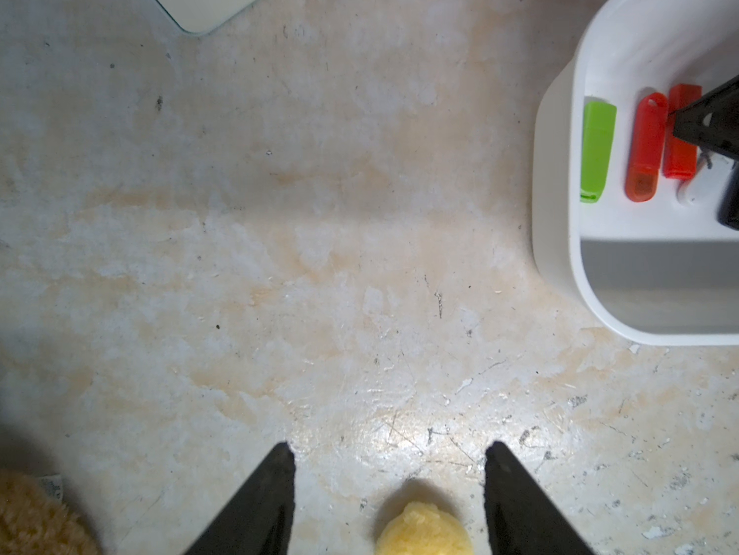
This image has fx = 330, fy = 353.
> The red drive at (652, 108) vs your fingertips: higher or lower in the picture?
higher
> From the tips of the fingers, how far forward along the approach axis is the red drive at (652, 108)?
6.6 in
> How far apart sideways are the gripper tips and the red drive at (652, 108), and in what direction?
6.3 in right
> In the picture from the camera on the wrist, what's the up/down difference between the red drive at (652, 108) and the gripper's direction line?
3.1 in up
